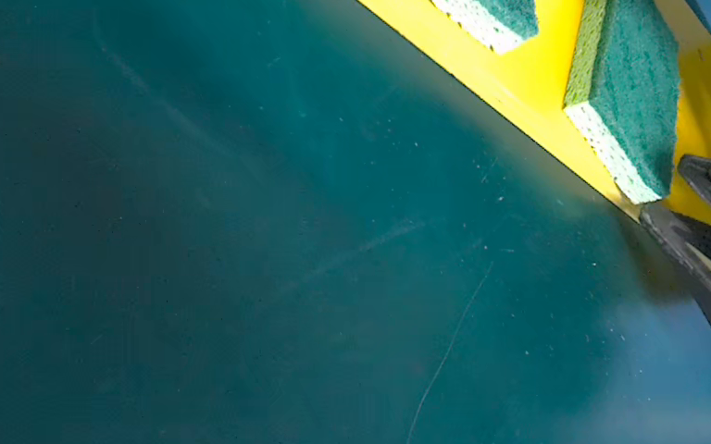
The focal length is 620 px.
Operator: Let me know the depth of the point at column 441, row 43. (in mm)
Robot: 239 mm
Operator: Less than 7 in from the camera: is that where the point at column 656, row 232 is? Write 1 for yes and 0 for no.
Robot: 0
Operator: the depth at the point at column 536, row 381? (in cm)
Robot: 24.6 cm
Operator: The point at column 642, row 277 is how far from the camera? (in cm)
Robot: 32.5 cm
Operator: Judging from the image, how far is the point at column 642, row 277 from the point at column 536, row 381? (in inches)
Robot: 4.7 in
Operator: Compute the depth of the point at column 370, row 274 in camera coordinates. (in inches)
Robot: 7.9 in
